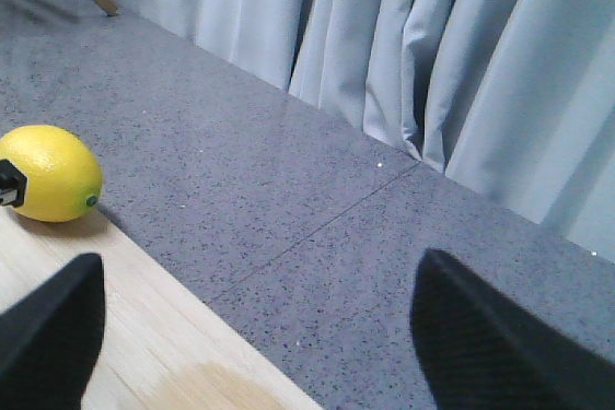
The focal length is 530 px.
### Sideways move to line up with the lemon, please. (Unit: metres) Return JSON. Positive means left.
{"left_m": 0.135}

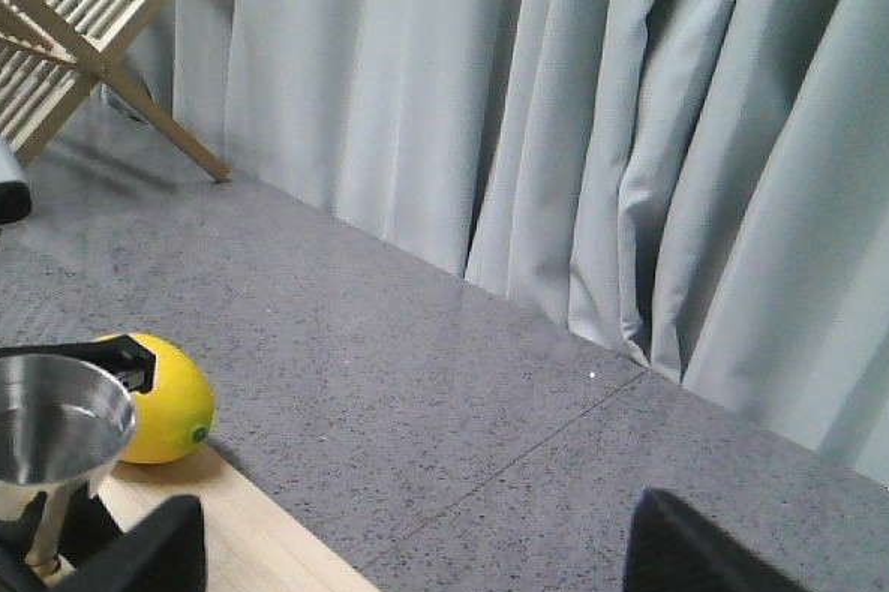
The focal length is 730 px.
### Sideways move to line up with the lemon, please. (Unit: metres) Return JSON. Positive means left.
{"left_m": 0.122}

